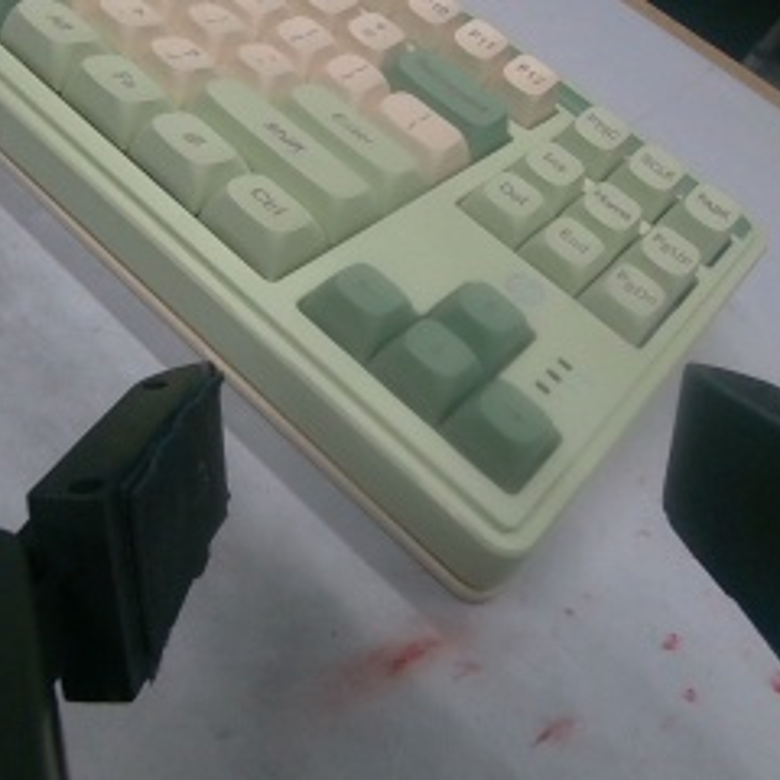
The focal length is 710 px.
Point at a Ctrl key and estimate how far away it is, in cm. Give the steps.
Pixel: (258, 216)
Edges: (225, 186), (304, 265)
Apparent span = sqrt((304 - 225)^2 + (265 - 186)^2) = 112 px
Actual span: about 2.3 cm
Distance = focal length * actual span / apparent span = 710 * 2.3 / 112 = 14.6 cm
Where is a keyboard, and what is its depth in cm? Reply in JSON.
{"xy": [443, 261], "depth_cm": 16.4}
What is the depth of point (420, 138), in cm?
17.9
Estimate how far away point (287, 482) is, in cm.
14.4
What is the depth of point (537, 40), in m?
0.320
